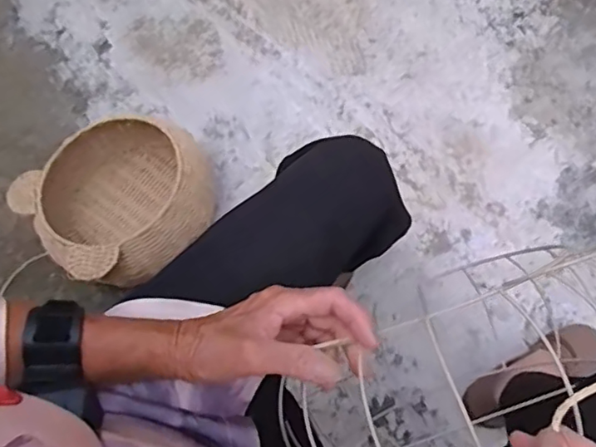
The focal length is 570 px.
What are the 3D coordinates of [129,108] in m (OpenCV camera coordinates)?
(-0.355, -0.242, 1.205)

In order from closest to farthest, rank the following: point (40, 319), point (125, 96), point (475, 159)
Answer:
point (40, 319)
point (475, 159)
point (125, 96)

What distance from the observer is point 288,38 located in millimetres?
1294

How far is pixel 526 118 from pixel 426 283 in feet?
1.385

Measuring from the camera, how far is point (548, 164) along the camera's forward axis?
1091mm

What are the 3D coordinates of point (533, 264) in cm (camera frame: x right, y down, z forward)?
(41.2, 7.2, 101.2)

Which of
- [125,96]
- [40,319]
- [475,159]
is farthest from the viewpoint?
[125,96]

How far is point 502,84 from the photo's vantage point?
1.197 meters

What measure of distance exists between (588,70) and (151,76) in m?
0.933

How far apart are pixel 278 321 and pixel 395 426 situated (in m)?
0.562

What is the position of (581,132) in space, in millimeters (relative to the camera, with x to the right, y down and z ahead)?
(551, -177, 1124)

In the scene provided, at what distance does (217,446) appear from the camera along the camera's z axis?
15.56 inches

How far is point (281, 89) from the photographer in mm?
1216

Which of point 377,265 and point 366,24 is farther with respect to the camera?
point 366,24

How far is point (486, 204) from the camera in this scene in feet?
3.430

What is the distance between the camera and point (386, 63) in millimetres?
1242

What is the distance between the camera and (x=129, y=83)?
1.247 metres

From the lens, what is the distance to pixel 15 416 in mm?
241

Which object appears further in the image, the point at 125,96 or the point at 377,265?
the point at 125,96

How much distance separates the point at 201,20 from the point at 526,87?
2.425 feet

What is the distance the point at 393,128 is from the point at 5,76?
0.896 m

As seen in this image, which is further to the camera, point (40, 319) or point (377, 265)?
point (377, 265)

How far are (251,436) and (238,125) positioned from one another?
84.9 centimetres
